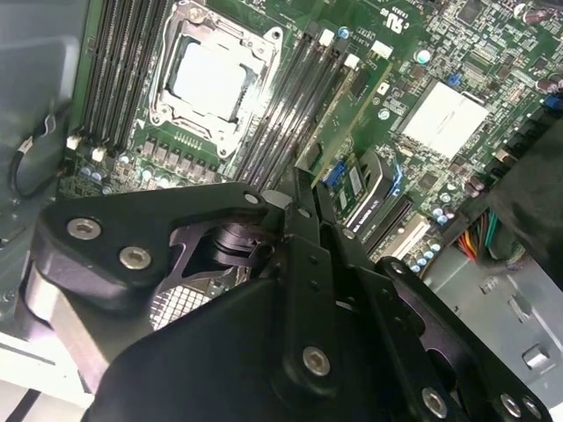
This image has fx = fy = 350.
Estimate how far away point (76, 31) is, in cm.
23.2
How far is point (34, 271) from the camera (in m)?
0.07
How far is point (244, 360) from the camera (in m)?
0.07
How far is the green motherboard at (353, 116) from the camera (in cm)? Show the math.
Actual span ≈ 31.8 cm
Edge pixels: (78, 73), (505, 140)
Span in the image = √((505 - 78)² + (140 - 73)²) = 432 px
Distance from the camera = focal length × actual span / span in the image = 350 × 31.8 / 432 = 25.8 cm
